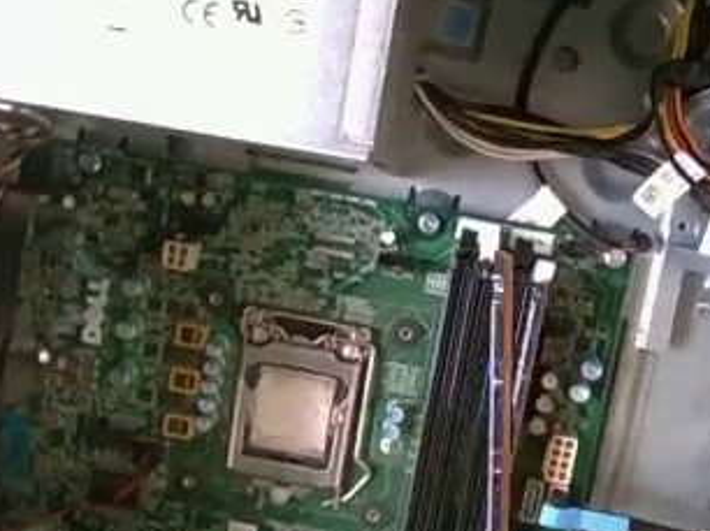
1. Which one's nearer, pixel [114, 483] or pixel [191, 61]?
Pixel [191, 61] is closer.
2. Which one's nearer, pixel [149, 121] or pixel [244, 318]?
Pixel [149, 121] is closer.
3. Compute the depth of pixel [360, 483] in camera coordinates. (in cm)
I'd say 36.2 cm.
4. Is pixel [632, 508] nearer than 70 cm to the camera or not? True or false?
True
5. Depth to pixel [643, 91], please. (in cm)
Close to 35.2 cm.
6. Distance between pixel [191, 61] and pixel [360, 483] please
(in cm)
I get 20.3 cm.
7. How much distance lies between pixel [149, 121] and pixel [643, 91], point to point? (in cm)
Roughly 21.1 cm in a straight line.
